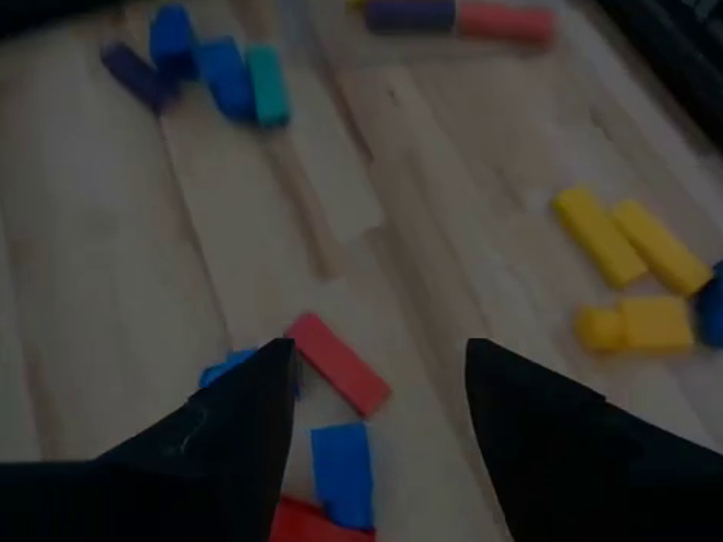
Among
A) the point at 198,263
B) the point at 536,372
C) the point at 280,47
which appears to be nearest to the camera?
the point at 536,372

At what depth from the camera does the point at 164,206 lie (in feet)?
1.236

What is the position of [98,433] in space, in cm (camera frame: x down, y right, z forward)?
(10.5, -17.1, 31.6)

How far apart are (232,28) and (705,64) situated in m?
0.387

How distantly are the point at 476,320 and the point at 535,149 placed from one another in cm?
14.8

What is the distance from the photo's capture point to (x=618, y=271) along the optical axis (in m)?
0.340

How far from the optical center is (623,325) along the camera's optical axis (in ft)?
1.031

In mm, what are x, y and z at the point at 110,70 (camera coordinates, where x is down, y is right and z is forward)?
(-171, -214, 416)

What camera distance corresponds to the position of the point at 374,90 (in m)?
0.414

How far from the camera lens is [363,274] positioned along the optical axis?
0.355 m

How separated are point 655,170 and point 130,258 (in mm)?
396

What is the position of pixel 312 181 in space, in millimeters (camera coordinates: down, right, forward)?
(-68, -38, 383)

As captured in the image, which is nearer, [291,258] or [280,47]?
[291,258]

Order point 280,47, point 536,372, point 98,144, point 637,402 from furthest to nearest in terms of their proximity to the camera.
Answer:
point 280,47, point 98,144, point 637,402, point 536,372

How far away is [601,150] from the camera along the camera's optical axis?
1.287 feet

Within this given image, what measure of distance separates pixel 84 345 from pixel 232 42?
0.257 m

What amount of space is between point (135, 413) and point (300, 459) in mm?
113

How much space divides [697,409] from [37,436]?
42.2 cm

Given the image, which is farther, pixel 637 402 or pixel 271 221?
pixel 271 221

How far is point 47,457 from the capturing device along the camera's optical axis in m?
0.310

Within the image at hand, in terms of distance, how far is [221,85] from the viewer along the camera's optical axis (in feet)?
1.262

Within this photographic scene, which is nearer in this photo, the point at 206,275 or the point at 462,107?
the point at 206,275

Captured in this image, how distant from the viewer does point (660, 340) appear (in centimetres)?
30.7
